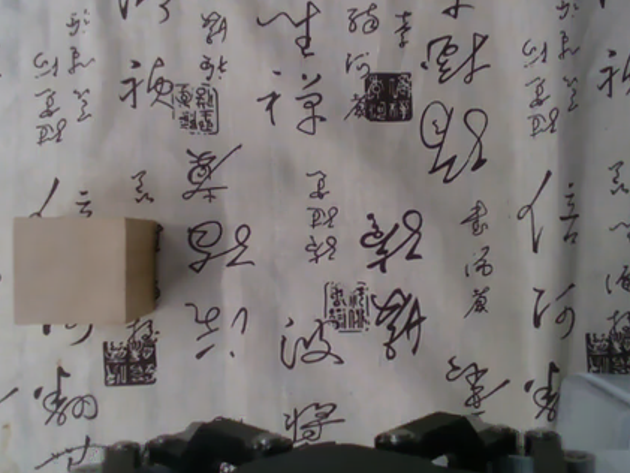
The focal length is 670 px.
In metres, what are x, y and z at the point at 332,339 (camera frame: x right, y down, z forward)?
(0.011, 0.064, 0.421)

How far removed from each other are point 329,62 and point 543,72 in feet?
0.434

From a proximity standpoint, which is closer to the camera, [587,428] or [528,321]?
[587,428]

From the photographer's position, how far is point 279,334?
0.422m

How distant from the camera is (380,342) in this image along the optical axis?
42.0 cm

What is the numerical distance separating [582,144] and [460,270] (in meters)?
0.109

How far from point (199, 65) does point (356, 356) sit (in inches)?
8.11

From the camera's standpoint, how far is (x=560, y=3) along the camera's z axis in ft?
1.355

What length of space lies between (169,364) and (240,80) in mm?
182

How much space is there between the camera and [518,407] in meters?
0.417

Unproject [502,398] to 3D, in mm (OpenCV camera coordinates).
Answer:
(117, 101, 417)

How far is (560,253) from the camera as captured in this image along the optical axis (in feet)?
1.359

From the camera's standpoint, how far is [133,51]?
0.424 metres

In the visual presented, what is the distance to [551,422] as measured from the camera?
41.6cm

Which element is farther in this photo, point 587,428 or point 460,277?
point 460,277

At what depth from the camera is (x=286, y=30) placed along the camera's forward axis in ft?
1.384

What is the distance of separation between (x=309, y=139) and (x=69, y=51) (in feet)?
0.513

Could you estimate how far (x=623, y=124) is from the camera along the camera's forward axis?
416 millimetres

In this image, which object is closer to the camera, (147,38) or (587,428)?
(587,428)

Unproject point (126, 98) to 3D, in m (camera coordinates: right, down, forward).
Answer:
(-0.116, -0.085, 0.424)

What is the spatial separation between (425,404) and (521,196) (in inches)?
5.62
